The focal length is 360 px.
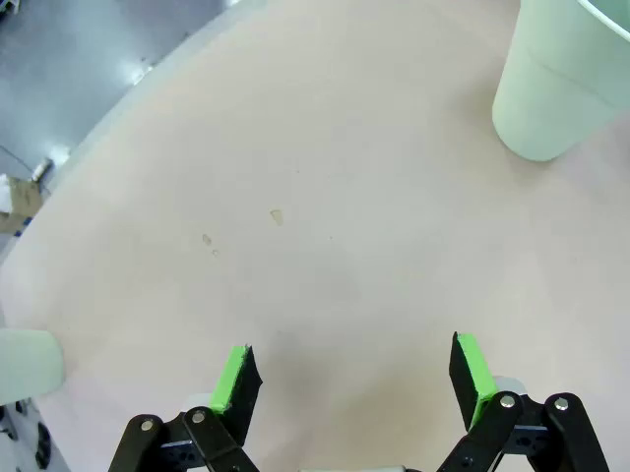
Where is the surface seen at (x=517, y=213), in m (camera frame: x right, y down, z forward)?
(0.141, -0.021, 0.222)

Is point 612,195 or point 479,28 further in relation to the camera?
point 479,28

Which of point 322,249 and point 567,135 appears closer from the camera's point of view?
point 567,135

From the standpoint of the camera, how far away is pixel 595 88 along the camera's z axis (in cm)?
11.4

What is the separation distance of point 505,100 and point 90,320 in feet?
1.26

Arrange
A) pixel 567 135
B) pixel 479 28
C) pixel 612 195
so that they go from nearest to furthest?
pixel 567 135, pixel 612 195, pixel 479 28

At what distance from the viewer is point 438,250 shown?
232 millimetres

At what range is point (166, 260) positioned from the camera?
274mm

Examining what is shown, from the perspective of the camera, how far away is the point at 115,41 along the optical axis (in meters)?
1.55

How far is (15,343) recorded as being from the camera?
0.788 feet

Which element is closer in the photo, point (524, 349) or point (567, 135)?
point (567, 135)

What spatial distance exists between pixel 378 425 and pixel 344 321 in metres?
0.08

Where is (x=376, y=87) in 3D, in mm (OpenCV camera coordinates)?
(47, -121, 255)

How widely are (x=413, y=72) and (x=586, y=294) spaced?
213 millimetres

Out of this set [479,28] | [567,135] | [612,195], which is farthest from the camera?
[479,28]

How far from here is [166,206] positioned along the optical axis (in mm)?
281

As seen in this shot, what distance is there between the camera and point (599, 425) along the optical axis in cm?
18.5

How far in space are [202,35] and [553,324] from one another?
171.2cm

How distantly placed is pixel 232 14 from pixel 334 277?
63.77 inches

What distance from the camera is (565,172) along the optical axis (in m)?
0.22

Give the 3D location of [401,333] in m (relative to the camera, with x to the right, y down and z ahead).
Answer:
(0.057, 0.061, 0.230)

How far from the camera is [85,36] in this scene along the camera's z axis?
1646mm

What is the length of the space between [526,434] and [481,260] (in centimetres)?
16.2
